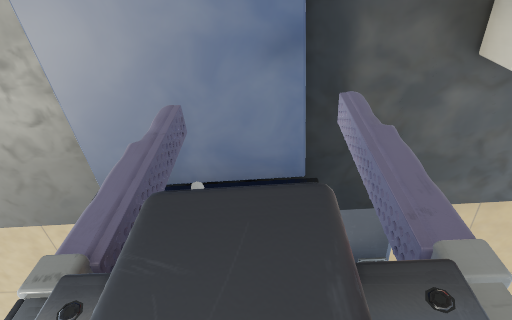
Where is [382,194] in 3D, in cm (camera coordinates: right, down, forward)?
(4.1, 1.1, 10.2)

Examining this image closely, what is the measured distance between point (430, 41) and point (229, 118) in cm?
18.2

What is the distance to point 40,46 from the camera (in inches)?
8.33

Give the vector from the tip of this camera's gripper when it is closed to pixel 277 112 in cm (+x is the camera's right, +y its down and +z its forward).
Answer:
(1.4, -1.1, 7.1)

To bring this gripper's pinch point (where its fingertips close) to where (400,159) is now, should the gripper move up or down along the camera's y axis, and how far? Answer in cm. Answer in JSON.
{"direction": "down", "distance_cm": 2.5}

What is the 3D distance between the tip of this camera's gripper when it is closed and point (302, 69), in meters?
0.07

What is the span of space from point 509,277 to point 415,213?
24 millimetres

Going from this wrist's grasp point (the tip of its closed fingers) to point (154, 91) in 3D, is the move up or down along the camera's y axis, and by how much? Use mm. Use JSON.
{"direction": "up", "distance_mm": 25}

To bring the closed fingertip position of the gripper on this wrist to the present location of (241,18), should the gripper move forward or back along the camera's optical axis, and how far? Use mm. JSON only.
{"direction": "forward", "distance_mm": 33}

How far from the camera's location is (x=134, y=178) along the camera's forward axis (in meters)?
0.11

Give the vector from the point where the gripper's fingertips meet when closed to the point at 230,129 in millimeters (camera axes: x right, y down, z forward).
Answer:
(-22, 1, 80)

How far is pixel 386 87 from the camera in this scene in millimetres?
289

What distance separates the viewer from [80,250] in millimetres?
85

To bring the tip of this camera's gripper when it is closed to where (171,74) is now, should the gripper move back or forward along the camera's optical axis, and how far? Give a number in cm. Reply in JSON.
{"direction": "forward", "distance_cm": 5.5}

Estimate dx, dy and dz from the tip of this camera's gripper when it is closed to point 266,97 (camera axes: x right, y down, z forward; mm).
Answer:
(5, -21, 64)

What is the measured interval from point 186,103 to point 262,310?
215mm

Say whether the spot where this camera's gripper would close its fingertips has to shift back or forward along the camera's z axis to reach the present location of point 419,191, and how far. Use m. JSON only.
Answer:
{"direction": "back", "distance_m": 0.074}

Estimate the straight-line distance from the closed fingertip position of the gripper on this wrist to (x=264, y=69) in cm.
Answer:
6.4

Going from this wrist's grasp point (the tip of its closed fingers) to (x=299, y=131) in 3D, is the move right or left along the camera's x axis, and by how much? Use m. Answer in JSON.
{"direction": "right", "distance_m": 0.032}

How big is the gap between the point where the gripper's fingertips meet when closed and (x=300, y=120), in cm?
8.1
